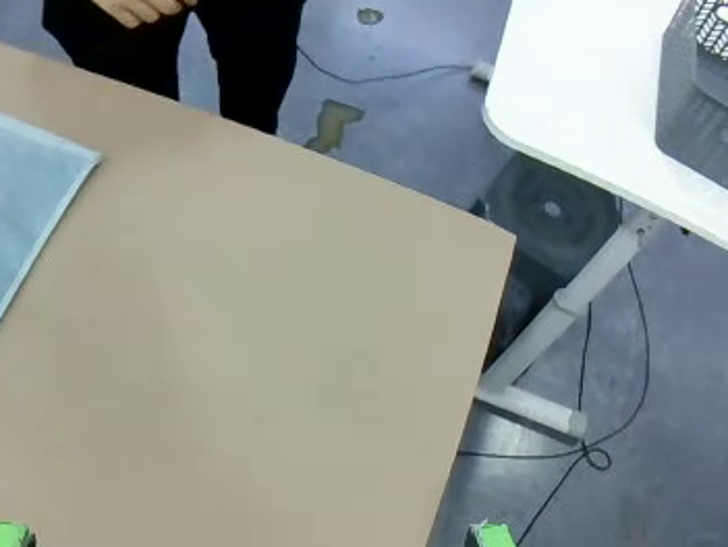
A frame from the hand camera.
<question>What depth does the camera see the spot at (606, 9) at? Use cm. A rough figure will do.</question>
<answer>Approximately 108 cm</answer>
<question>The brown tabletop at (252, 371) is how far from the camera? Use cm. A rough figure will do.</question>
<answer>Approximately 68 cm</answer>
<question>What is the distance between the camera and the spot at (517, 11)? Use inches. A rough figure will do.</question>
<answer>Approximately 40 in</answer>
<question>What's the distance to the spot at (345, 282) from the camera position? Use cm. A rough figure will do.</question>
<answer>Approximately 74 cm</answer>
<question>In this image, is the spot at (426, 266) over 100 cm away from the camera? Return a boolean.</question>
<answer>False</answer>
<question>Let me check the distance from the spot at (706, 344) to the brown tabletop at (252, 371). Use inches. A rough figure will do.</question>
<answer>Approximately 64 in</answer>
